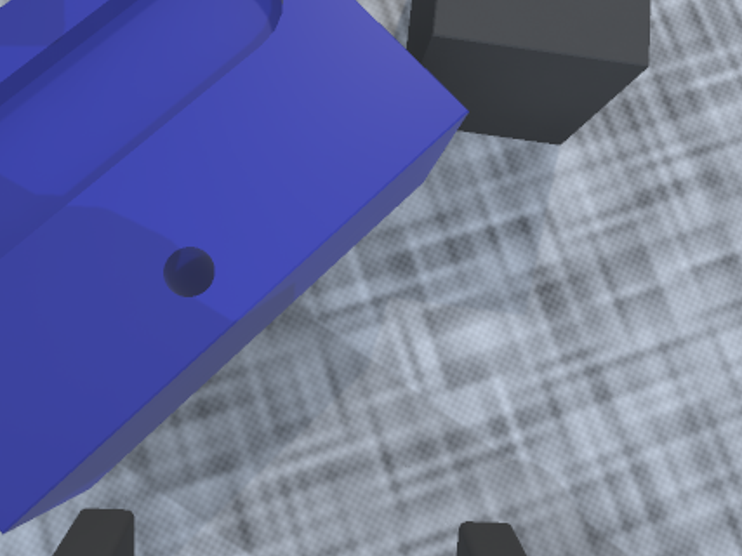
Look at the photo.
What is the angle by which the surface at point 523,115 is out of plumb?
0 degrees
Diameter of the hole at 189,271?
1.2 centimeters
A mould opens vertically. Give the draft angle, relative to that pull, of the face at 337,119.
90 degrees
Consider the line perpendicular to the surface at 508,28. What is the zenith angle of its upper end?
0 degrees
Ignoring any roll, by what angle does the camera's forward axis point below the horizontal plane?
79 degrees
